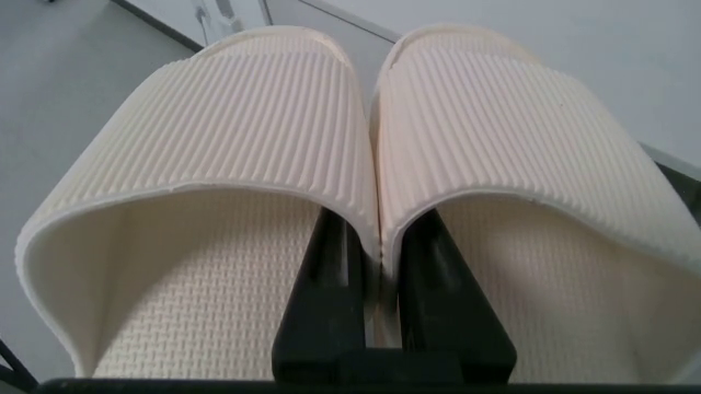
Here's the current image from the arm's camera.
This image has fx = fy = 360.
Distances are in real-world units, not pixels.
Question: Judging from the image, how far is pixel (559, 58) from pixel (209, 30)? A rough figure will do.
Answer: 39 cm

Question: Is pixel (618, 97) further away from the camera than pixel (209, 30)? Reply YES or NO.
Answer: NO

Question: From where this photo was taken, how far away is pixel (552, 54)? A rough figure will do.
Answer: 33 cm

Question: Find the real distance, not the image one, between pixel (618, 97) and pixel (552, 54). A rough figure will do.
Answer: 7 cm

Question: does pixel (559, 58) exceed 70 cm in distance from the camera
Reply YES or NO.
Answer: NO

